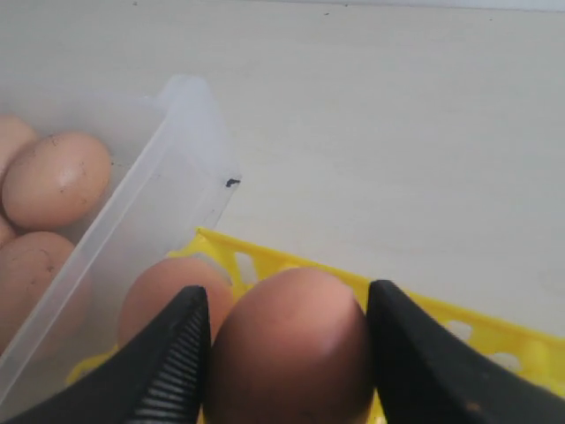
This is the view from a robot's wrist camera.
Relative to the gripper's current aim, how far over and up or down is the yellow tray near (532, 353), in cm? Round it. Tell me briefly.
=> Just 9cm right and 3cm down.
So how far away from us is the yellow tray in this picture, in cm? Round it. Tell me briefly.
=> About 15cm.
